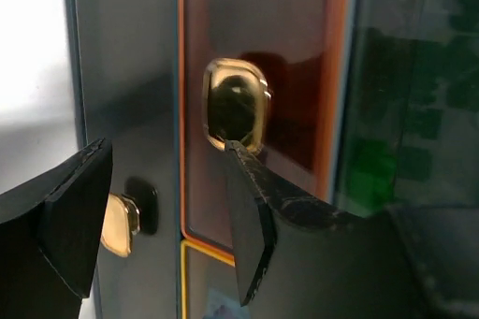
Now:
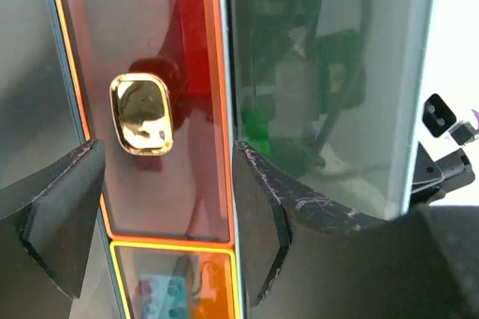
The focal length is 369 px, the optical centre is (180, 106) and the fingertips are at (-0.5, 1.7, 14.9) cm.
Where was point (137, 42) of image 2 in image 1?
[250, 32]
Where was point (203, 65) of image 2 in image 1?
[315, 65]
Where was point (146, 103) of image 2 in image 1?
[239, 94]
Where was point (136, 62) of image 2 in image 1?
[244, 52]
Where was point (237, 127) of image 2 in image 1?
[343, 147]
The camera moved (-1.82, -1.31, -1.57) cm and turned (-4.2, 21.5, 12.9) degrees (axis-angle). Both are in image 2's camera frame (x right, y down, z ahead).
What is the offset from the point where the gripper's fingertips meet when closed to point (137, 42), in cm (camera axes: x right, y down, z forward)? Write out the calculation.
Match in image 1: (250, 32)
Lens distortion: small
Without the rotation = (250, 32) rotated by (4.2, -21.5, -12.9) degrees = (89, 4)
Shift in x = 89 - 137 = -48 px
Pixels from centre = 89 - 180 = -91 px
Depth = (focal length * move right - pixels from centre * move ahead) / shift = (369 * (-1.82) - (-91) * (-1.57)) / (-48) = (-671.58 - 142.87) / (-48) = -814.45 / (-48) = 17.0 cm
Right of the camera = (x - centre x) * depth / focal length = (137 - 180) * 17.0 / 369 = -2.0 cm
Down from the camera = (y - centre y) * depth / focal length = (42 - 106) * 17.0 / 369 = -2.9 cm
Offset = (right, down, depth) - fingertips = (-2.0, -2.9, 17.0) - (-0.5, 1.7, 14.9) = (-1.5, -4.6, 2.1) cm
Between the fingers? no
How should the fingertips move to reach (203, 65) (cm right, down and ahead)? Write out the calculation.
Match in image 1: (315, 65)
Lens distortion: small
Without the rotation = (315, 65) rotated by (4.2, -21.5, -12.9) degrees = (158, 28)
Shift in x = 158 - 203 = -45 px
Pixels from centre = 158 - 180 = -22 px
Depth = (focal length * move right - pixels from centre * move ahead) / shift = (369 * (-1.82) - (-22) * (-1.57)) / (-45) = (-671.58 - 34.54) / (-45) = -706.12 / (-45) = 15.7 cm
Right of the camera = (x - centre x) * depth / focal length = (203 - 180) * 15.7 / 369 = 1.0 cm
Down from the camera = (y - centre y) * depth / focal length = (65 - 106) * 15.7 / 369 = -1.7 cm
Offset = (right, down, depth) - fingertips = (1.0, -1.7, 15.7) - (-0.5, 1.7, 14.9) = (1.5, -3.4, 0.8) cm
Between the fingers? no
